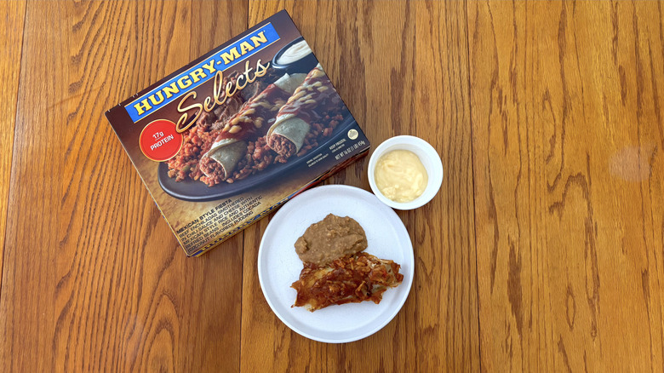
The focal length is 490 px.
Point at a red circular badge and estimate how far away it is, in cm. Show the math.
Position in the image: (160, 140)
Edge pixels: (142, 151), (176, 130)
Size in the image = sqrt((176 - 142)^2 + (151 - 130)^2) = 40 px
Physical size ≈ 4.7 cm
Distance = focal length * physical size / size in the image = 490 * 4.7 / 40 = 57.6 cm
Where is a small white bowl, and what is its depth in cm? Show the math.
Position in the image: (424, 158)
Edge pixels: (387, 139), (432, 198)
Size in the image = sqrt((432 - 387)^2 + (198 - 139)^2) = 74 px
Physical size ≈ 8.6 cm
Distance = focal length * physical size / size in the image = 490 * 8.6 / 74 = 56.9 cm
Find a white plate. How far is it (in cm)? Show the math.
Position in the image: (290, 265)
Edge pixels: (316, 340), (350, 186)
Size in the image = sqrt((350 - 316)^2 + (340 - 186)^2) = 158 px
Physical size ≈ 18.8 cm
Distance = focal length * physical size / size in the image = 490 * 18.8 / 158 = 58.3 cm
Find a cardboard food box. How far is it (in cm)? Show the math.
Position in the image: (236, 133)
Edge pixels: (146, 186), (328, 79)
Size in the image = sqrt((328 - 146)^2 + (186 - 79)^2) = 211 px
Physical size ≈ 24.9 cm
Distance = focal length * physical size / size in the image = 490 * 24.9 / 211 = 57.8 cm
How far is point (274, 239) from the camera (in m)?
0.59
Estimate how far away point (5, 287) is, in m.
0.61
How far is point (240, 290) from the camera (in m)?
0.61
